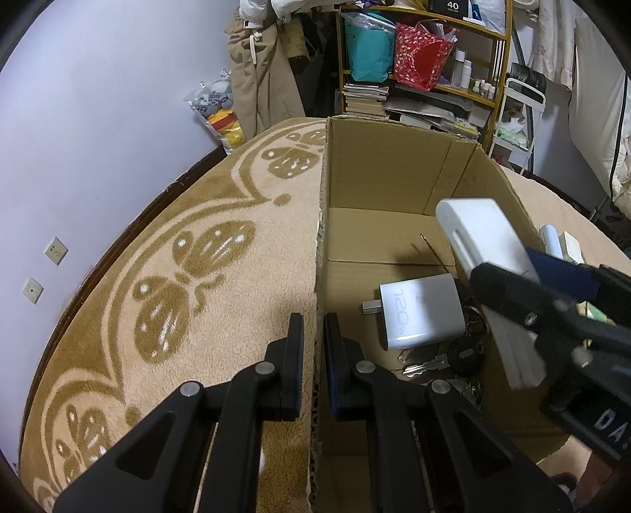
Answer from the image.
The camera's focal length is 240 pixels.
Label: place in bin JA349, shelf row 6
I need to know: is the open cardboard box at pixel (x=378, y=173) over 90 mm from the camera? Answer in JSON.
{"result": true}

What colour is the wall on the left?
Pale bluish white

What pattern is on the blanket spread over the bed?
It has butterfly shapes and curving lines in brown and tan.

Find the depth of the surface at (x=286, y=168). In millimetres, please. Answer in JSON.
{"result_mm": 350}

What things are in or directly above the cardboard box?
There is a white charger and some keys in the box, with another white object held by a gripper above it.

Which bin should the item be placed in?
Bin JA349

Looking from the camera, how much further away is the tan blanket at pixel (x=166, y=244) than the white charger at pixel (x=421, y=312) (millimetres)? Answer in JSON.
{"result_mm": 118}

